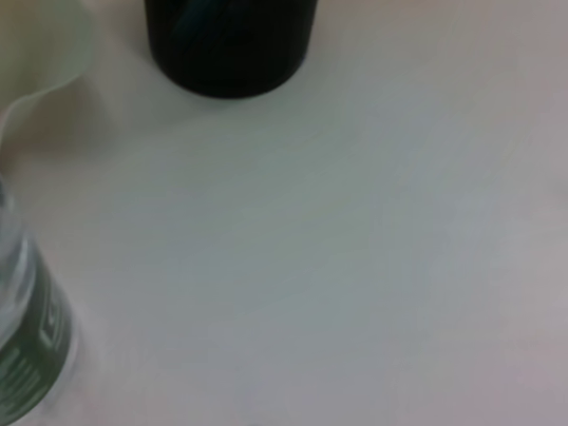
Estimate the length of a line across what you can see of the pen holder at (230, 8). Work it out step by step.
True size ≈ 7.6 cm
Opposite edges: (145, 11), (315, 11)
Apparent size = 315 - 145 = 170 px
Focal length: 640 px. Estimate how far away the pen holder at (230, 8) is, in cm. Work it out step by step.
Distance = focal length * true size / apparent size = 640 * 7.6 / 170 = 28.6 cm
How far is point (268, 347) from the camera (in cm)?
24.6
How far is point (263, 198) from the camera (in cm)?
27.8
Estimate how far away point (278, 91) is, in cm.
30.7
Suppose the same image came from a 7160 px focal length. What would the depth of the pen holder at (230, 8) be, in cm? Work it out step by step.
Distance = focal length * true size / apparent size = 7160 * 7.6 / 170 = 320.1 cm
